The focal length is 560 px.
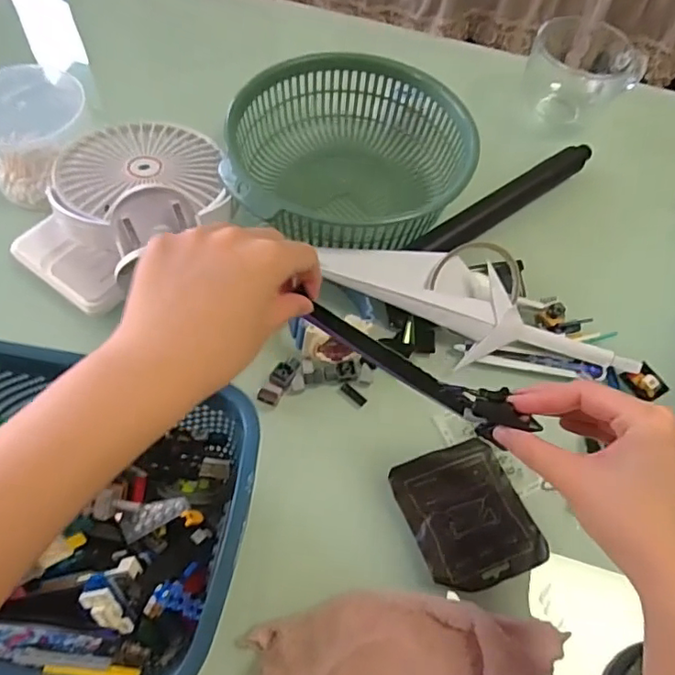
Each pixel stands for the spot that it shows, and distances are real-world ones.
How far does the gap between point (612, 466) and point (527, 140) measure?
518 millimetres

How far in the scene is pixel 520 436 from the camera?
0.314 meters

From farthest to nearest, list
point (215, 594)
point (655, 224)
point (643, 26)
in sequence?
point (643, 26) > point (655, 224) > point (215, 594)

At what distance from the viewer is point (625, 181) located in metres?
0.651

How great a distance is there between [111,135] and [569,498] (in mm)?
471

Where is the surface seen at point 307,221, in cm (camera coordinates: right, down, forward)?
(-2.6, -10.0, 47.9)

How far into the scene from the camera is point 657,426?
0.903 ft

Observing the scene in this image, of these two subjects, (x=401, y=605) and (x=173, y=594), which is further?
(x=401, y=605)

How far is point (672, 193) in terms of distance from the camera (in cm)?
62.0

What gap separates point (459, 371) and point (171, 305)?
0.289 metres

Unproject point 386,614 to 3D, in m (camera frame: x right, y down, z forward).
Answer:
(0.032, 0.183, 0.367)

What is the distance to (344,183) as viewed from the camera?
0.604m

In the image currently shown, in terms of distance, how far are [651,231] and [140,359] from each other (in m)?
0.615

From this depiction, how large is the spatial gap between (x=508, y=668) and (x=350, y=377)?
0.748ft

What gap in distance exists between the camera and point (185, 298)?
0.253 metres

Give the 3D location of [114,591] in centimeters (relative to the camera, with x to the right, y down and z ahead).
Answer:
(-12.2, 13.9, 30.4)

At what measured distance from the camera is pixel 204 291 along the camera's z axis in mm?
256

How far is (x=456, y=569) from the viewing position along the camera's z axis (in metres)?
0.381

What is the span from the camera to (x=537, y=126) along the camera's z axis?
0.676 m

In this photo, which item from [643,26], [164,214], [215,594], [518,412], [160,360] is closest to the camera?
[160,360]

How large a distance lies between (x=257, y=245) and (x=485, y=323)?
26.5 cm

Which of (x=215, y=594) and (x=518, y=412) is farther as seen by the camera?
(x=518, y=412)

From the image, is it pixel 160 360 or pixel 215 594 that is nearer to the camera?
pixel 160 360
